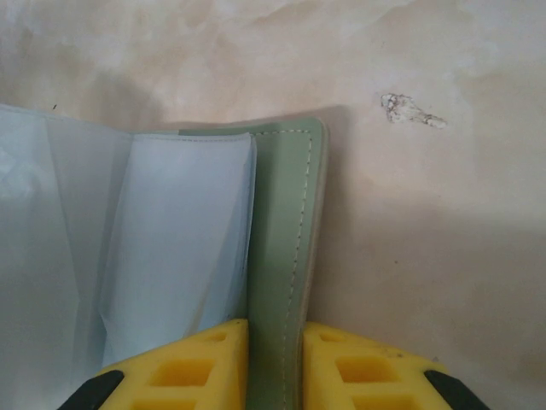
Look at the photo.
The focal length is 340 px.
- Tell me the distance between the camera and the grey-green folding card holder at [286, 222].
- 8.7 centimeters
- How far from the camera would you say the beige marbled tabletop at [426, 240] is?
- 7.9 centimeters
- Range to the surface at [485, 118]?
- 7.5 centimeters
